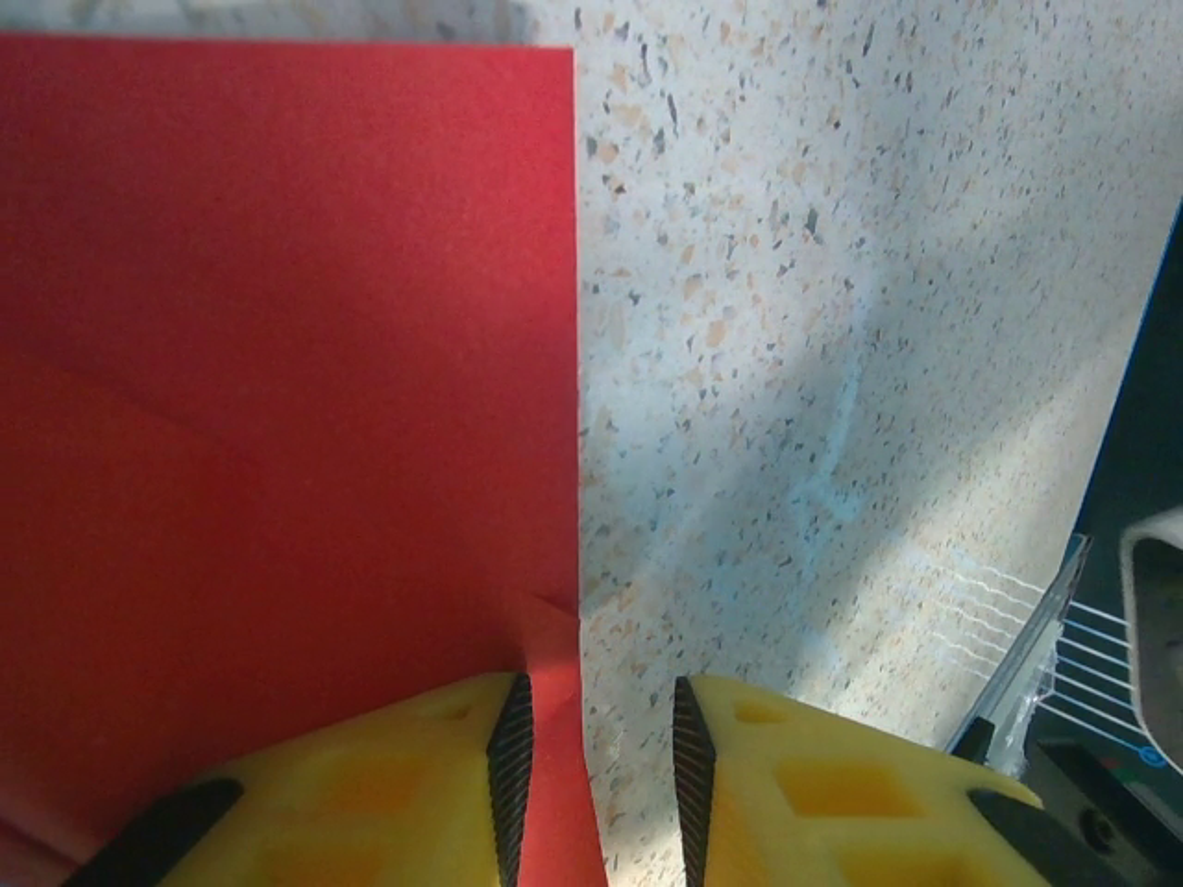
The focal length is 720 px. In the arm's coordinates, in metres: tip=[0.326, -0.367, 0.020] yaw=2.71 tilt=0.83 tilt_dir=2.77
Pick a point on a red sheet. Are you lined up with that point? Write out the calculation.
Red sheet: at (289, 472)
Where the gripper would land if lowered straight down: (560, 678)
Offset right in the picture ≈ -0.030 m
Offset up in the picture ≈ 0.042 m
Picture right, in the arm's axes = (cos(yaw), sin(yaw)) = (cos(2.71), sin(2.71)) = (-0.908, 0.418)
Picture up, in the arm's axes = (-sin(yaw), cos(yaw)) = (-0.418, -0.908)
Move = offset right × picture right + offset up × picture up = -0.030 × (-0.908, 0.418) + 0.042 × (-0.418, -0.908) = (0.010, -0.051) m
Goal = tip + move = (0.326, -0.367) + (0.010, -0.051) = (0.336, -0.418) m
Length of the move = √(0.010² + (-0.051)²) = 0.052 m
Lined up (within 0.02 m)? 0.052 ≥ 0.02, so no
